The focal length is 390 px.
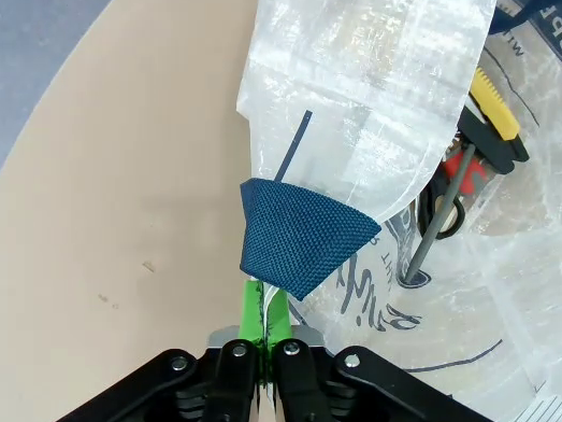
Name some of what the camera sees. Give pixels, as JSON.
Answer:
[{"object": "navy strap", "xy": [303, 241]}]

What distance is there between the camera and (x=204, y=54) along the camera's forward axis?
1.091ft

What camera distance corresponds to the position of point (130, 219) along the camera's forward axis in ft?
1.118

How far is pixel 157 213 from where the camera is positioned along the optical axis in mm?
341

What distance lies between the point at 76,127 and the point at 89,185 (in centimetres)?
5.8

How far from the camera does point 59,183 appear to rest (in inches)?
13.21

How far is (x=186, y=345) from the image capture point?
1.154 ft

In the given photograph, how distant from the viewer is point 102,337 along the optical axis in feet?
1.142

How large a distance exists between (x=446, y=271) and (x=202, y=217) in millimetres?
238

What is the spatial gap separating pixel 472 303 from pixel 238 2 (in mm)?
377

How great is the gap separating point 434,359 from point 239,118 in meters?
0.306

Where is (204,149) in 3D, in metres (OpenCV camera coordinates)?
(-0.068, -0.055, 0.339)

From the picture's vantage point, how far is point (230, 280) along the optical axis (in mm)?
349

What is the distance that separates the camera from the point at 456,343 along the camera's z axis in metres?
0.364

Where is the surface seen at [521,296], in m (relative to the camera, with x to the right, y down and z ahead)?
(0.268, 0.094, 0.368)
